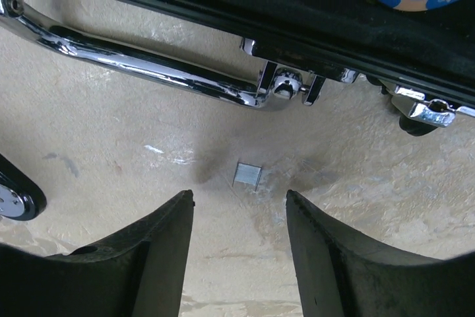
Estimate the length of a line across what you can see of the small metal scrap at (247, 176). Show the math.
Real size ≈ 1.3 cm
Opposite edges: (235, 173), (259, 179)
Size in the image = sqrt((259 - 235)^2 + (179 - 173)^2) = 25 px
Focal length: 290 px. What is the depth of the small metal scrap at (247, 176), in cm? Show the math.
Depth = focal length * real size / size in the image = 290 * 1.3 / 25 = 15.1 cm
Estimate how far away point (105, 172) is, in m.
0.160
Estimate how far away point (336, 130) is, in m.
0.130
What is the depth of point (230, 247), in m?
0.187
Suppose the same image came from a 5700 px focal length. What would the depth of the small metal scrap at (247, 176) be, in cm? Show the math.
Depth = focal length * real size / size in the image = 5700 * 1.3 / 25 = 296.4 cm
